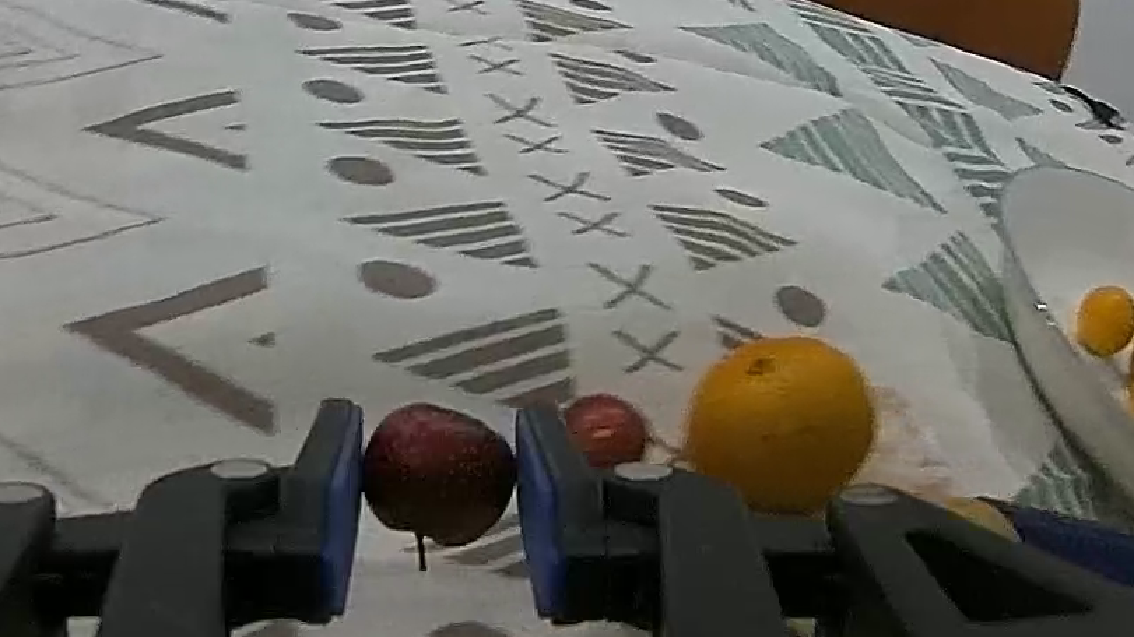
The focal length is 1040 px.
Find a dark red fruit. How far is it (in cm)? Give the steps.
Position in the image: (435, 471)
Endpoints: (419, 534), (456, 413)
Apparent span = √((456 - 419)² + (534 - 413)²) = 127 px
True span ≈ 1.8 cm
Distance = focal length × true span / apparent span = 1040 × 1.8 / 127 = 14.7 cm
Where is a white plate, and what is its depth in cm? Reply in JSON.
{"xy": [1080, 232], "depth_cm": 34.6}
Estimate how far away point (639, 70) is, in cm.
38.5
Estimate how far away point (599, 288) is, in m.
0.26
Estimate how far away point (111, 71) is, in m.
0.29
